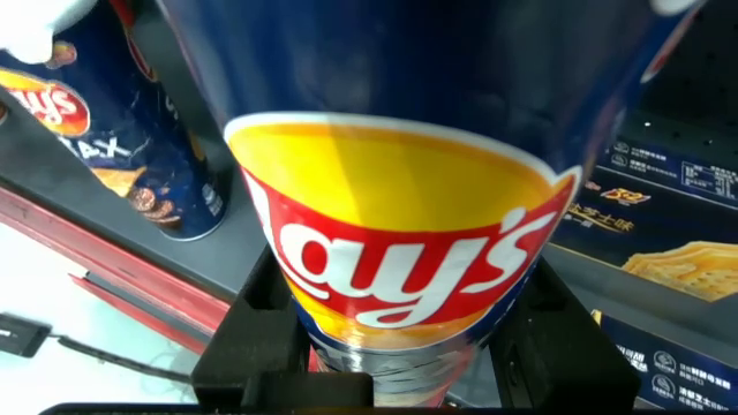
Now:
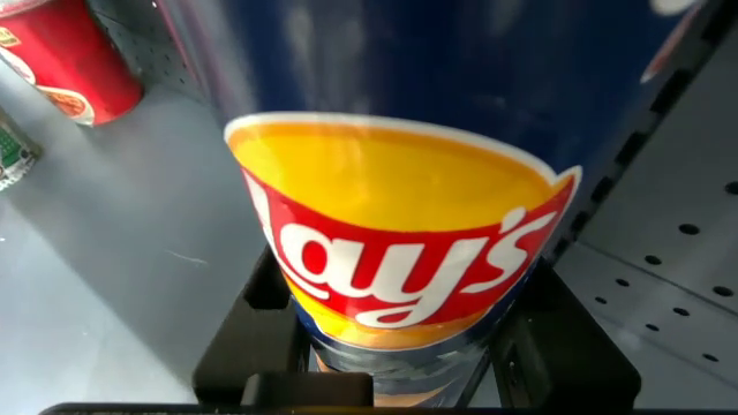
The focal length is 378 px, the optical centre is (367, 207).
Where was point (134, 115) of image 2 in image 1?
[133, 31]
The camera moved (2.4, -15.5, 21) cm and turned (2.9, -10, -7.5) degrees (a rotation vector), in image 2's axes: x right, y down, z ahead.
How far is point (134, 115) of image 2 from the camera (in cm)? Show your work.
Same point in image 1: (133, 31)
Lens distortion: small
Without the rotation = (133, 31) rotated by (-2.9, 10, 7.5) degrees = (240, 45)
Shift in x = 240 - 134 = 106 px
Pixels from centre = 240 - 367 = -127 px
Depth = (focal length * move right - pixels from centre * move ahead) / shift = (378 * 2.4 - (-127) * 21) / 106 = (907.2 - (-2667)) / 106 = 3574.2 / 106 = 33.7 cm
